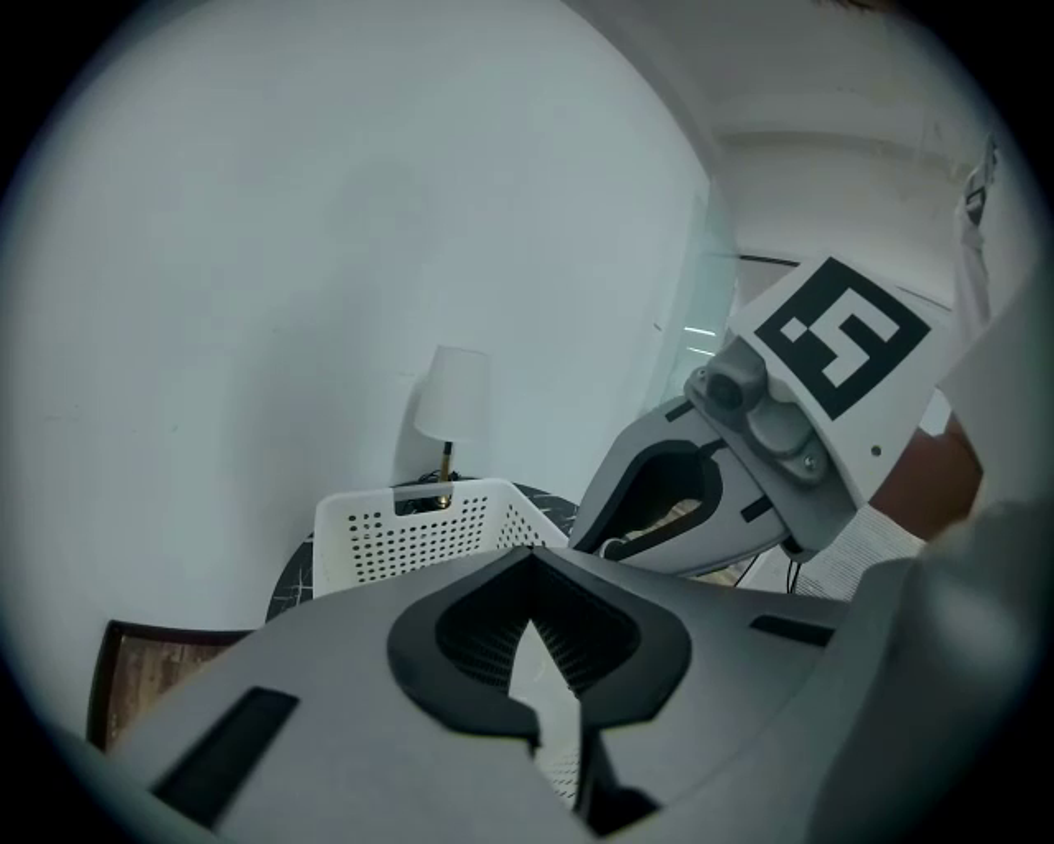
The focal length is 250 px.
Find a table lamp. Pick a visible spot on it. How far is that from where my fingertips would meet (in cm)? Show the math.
Where the fingertips would meet: pixel (544, 538), depth ≈ 11.0 cm
Table lamp: pixel (455, 396), depth ≈ 46.4 cm
Ahead = object depth - fingertip depth = 46.4 - 11.0 = 35.4 cm
Right of the fingertips ≈ -14.6 cm
Down from the fingertips ≈ -10.7 cm
Distance = sqrt(ahead^2 + right^2 + down^2) = sqrt(35.4^2 + (-14.6)^2 + (-10.7)^2) = 39.8 cm
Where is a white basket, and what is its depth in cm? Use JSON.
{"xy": [364, 543], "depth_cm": 26.4}
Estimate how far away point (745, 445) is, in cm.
9.2
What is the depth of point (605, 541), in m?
0.128
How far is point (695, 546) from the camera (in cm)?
8.9
